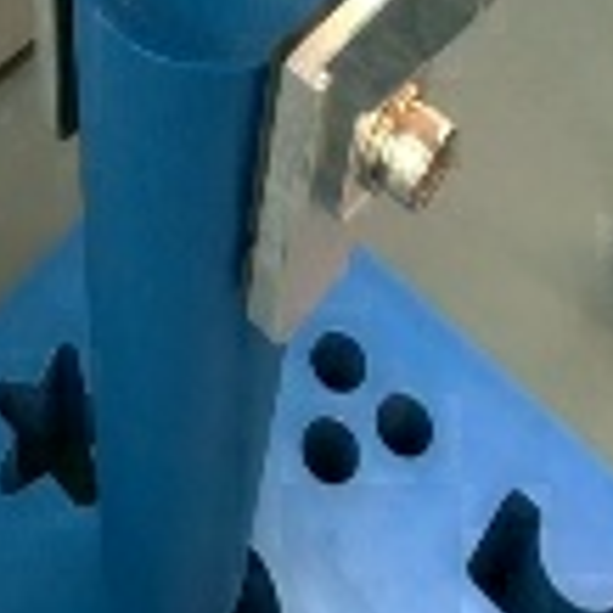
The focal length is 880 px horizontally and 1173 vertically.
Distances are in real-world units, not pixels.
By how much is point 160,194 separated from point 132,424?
0.049m

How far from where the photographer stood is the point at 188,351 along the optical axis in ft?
0.496

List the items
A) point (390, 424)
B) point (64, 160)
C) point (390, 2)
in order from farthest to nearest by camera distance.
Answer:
point (64, 160), point (390, 424), point (390, 2)

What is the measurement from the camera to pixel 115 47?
0.119 metres

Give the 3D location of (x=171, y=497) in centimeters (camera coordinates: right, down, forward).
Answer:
(-2.8, 3.0, 18.0)

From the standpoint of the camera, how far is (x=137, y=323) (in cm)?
14.9

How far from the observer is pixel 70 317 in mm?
288

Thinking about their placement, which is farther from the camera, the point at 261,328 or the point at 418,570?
the point at 418,570

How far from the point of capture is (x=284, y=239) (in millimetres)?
128

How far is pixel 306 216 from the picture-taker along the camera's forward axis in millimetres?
127

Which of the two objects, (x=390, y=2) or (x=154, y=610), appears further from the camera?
(x=154, y=610)

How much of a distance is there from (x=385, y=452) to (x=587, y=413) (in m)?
0.120

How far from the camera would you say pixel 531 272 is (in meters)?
0.403

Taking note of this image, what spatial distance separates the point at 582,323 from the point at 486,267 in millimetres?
42

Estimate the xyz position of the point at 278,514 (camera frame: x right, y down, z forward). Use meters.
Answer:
(-0.009, 0.048, 0.271)

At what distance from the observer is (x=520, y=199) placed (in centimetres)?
42.2

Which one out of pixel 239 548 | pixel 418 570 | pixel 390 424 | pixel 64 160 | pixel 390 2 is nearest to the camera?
pixel 390 2

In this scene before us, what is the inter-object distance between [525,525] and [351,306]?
77 millimetres

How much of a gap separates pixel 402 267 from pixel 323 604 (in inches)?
6.11

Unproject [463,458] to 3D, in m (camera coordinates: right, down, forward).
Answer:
(0.049, 0.036, 0.293)

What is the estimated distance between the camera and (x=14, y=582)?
0.244 m

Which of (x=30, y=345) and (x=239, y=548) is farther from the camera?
(x=30, y=345)

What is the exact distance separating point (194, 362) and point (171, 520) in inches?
1.66
